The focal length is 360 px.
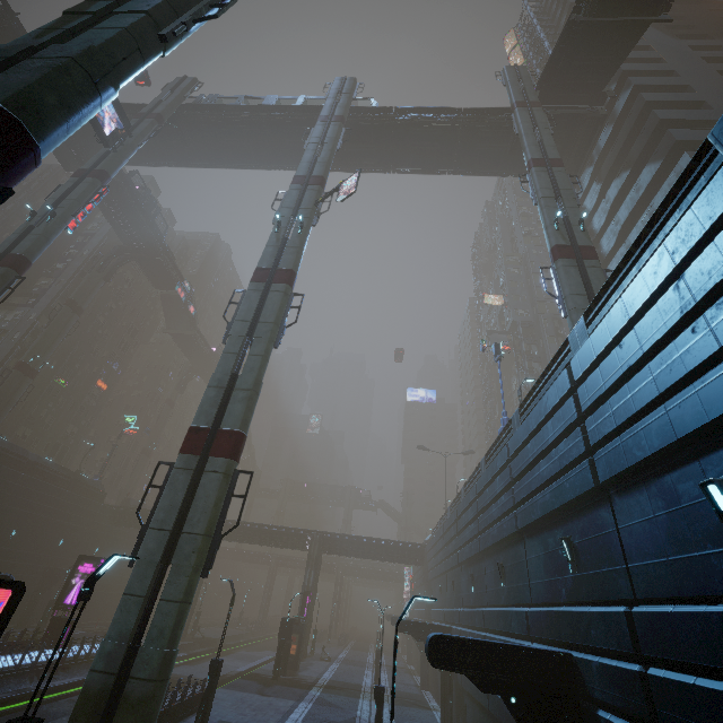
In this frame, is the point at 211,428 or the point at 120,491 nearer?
the point at 211,428

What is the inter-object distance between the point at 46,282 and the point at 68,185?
32.4m

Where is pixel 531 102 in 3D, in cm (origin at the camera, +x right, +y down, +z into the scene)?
(1359, -2072, 2889)

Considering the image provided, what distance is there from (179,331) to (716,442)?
207 feet

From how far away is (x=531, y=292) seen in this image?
54.2 metres

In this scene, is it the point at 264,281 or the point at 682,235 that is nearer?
the point at 682,235

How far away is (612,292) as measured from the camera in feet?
31.3

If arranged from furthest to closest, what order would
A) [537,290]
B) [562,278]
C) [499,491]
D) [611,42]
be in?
[537,290], [611,42], [562,278], [499,491]

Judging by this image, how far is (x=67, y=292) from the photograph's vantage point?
48000mm

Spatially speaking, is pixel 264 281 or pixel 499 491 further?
pixel 264 281

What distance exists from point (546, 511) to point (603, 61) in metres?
32.7

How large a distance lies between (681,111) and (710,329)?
3071 centimetres

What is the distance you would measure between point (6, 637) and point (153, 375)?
5056cm

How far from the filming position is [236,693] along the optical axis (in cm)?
2245

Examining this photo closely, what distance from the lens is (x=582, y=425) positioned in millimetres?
9648

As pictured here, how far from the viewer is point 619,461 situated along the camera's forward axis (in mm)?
7906

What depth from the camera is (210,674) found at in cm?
1638

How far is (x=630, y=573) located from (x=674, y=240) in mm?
6778

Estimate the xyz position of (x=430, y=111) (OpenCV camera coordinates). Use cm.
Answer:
(613, -2209, 3191)

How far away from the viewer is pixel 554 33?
144ft

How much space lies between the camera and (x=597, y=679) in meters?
8.09

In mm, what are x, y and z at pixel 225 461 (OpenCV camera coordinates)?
(-4910, 3606, 13039)

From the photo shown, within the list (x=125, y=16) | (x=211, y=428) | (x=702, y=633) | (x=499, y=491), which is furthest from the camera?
(x=499, y=491)
